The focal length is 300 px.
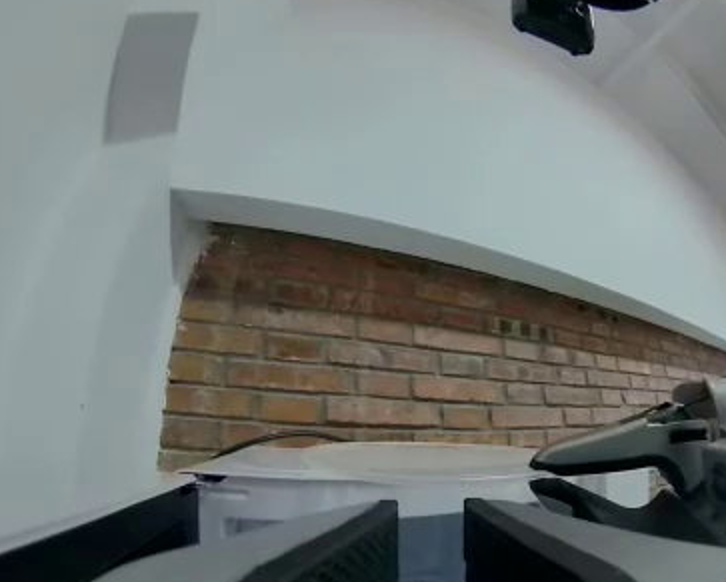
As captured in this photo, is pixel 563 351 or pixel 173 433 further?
pixel 563 351

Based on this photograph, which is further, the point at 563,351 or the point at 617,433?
the point at 563,351

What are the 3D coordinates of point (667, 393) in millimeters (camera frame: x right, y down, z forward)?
(1152, 342, 745)

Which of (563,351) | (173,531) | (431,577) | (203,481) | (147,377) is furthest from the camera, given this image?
(563,351)

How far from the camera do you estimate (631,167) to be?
1.050 meters

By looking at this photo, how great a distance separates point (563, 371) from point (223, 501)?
2.705ft

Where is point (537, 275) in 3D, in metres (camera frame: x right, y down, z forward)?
(0.419, -0.053, 0.664)

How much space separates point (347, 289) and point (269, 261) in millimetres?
174

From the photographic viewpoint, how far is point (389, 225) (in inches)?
22.85

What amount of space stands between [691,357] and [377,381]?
4.957 ft

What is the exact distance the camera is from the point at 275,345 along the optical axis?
57.9 centimetres

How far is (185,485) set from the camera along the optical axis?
14.4 centimetres

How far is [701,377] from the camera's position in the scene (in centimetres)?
84.6

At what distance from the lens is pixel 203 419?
0.495m

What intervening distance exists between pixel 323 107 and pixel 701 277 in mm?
1700

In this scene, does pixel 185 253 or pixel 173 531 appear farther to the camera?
pixel 185 253

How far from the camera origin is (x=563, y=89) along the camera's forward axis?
1.173m

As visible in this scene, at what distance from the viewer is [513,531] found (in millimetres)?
63

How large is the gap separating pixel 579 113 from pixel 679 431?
5.093 feet

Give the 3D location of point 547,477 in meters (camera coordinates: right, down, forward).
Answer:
(0.116, 0.117, 0.145)

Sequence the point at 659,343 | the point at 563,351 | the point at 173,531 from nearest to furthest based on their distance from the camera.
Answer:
the point at 173,531 → the point at 563,351 → the point at 659,343

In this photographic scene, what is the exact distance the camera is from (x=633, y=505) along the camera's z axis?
0.172m

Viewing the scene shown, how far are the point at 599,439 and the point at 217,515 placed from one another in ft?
0.823
